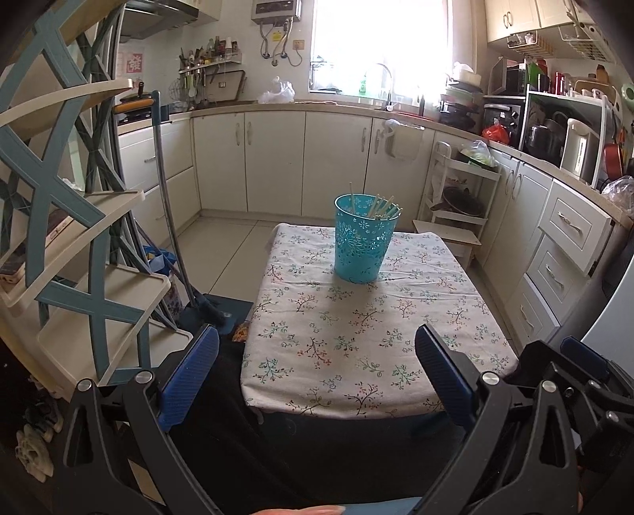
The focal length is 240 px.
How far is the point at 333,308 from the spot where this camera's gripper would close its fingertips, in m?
0.334

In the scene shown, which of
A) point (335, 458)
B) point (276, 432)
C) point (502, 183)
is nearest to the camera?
point (335, 458)

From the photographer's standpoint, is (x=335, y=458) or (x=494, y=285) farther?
(x=494, y=285)

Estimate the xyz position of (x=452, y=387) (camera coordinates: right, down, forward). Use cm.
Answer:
(5.2, 4.9, 7.2)

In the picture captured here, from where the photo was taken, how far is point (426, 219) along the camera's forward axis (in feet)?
4.431

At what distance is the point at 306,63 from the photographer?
143.0cm

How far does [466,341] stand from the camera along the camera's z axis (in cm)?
38.3

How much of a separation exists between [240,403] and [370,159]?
1.350m

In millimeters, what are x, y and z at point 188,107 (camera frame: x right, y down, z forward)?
(-999, -1182, 1468)

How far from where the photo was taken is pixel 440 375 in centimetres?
8.3

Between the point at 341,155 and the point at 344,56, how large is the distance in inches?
37.40

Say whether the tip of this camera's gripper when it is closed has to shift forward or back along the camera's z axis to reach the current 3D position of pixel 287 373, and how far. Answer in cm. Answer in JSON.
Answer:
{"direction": "forward", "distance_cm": 20.0}

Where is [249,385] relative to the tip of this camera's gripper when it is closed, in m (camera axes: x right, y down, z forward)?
(-0.093, 0.147, 0.173)

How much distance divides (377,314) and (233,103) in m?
1.844

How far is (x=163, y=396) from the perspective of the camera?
5.9 centimetres

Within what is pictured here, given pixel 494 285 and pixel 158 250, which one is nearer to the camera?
pixel 158 250

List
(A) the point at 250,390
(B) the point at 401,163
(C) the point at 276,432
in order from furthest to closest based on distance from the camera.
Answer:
(B) the point at 401,163, (C) the point at 276,432, (A) the point at 250,390

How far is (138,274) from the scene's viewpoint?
377 mm

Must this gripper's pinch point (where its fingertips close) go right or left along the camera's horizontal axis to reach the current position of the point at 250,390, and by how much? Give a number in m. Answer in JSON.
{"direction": "left", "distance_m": 0.090}

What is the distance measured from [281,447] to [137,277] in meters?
0.590

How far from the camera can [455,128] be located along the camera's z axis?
3.619 ft

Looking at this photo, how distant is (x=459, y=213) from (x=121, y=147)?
173.9 cm

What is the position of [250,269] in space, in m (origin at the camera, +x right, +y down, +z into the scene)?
(-0.338, 0.059, 1.237)

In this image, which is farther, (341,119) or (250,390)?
(341,119)

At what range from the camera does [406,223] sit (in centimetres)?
151.0

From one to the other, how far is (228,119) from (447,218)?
1.403 metres

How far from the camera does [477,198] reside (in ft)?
4.086
